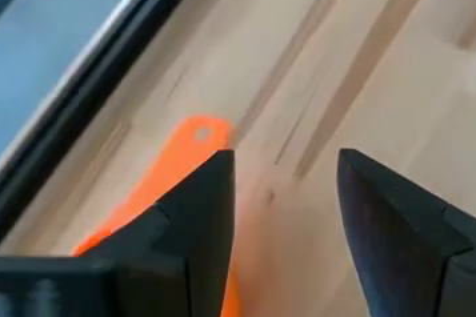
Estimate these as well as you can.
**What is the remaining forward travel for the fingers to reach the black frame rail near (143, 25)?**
The along-axis distance from the fingertips to the black frame rail near (143, 25) works out to 19 centimeters.

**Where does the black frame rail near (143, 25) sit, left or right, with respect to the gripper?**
The black frame rail near (143, 25) is positioned to the gripper's left.

